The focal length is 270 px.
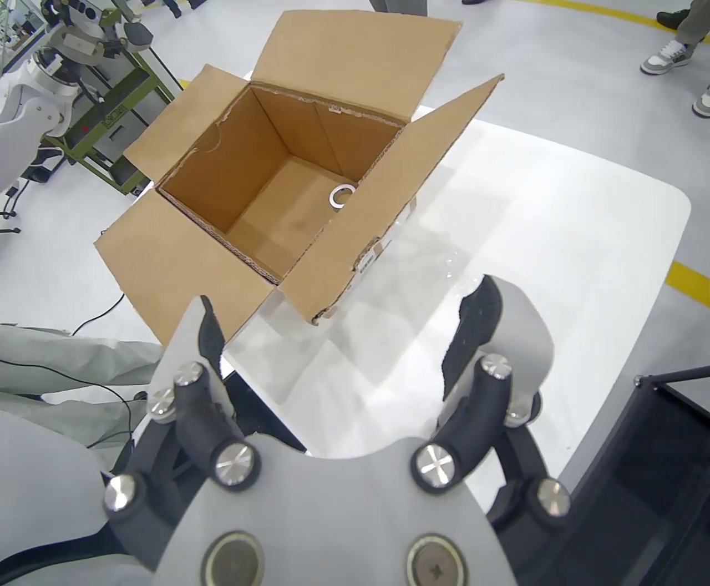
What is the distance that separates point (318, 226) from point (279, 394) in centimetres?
28.6

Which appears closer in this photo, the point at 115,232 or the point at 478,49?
the point at 115,232

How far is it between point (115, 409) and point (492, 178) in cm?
128.4

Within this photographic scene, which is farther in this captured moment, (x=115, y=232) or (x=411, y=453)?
(x=115, y=232)

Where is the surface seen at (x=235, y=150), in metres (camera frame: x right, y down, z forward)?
(-0.195, -0.235, 0.458)

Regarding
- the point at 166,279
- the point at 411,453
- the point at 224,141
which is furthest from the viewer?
the point at 224,141

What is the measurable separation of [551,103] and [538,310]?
1.427m

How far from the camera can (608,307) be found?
0.308 meters

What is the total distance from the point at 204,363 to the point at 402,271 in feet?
1.163

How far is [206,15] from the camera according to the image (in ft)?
8.695

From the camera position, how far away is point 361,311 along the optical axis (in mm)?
410

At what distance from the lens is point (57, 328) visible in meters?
1.466

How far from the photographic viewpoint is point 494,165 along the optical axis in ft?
1.376

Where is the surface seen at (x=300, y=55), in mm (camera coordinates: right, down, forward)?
(-65, -329, 366)

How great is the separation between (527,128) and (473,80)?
17.87 inches

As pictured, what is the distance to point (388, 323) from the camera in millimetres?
392

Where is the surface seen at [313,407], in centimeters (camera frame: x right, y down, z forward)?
(-4.9, 18.1, 38.6)

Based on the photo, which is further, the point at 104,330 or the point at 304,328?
the point at 104,330

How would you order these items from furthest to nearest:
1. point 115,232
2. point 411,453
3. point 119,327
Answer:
point 119,327 > point 115,232 > point 411,453

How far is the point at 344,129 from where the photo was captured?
14.38 inches

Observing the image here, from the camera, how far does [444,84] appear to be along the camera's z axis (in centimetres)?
140.1

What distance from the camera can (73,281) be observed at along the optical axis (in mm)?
1572

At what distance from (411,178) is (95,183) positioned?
2722 millimetres
